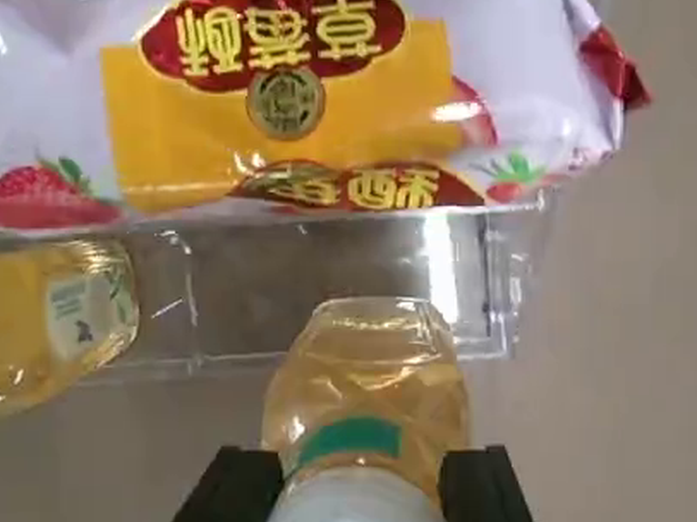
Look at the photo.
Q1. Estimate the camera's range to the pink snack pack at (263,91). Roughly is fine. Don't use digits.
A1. Sixteen centimetres.

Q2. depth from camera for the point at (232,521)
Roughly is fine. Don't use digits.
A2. Eleven centimetres.

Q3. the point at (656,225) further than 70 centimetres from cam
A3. No.

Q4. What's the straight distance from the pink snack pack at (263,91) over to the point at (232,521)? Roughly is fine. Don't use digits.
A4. Ten centimetres.

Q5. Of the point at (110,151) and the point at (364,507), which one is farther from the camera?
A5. The point at (110,151).

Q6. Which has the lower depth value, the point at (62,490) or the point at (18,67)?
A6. The point at (18,67).

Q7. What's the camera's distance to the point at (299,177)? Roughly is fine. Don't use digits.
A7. Sixteen centimetres.

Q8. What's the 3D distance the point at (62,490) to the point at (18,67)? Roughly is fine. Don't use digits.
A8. Twenty-seven centimetres.

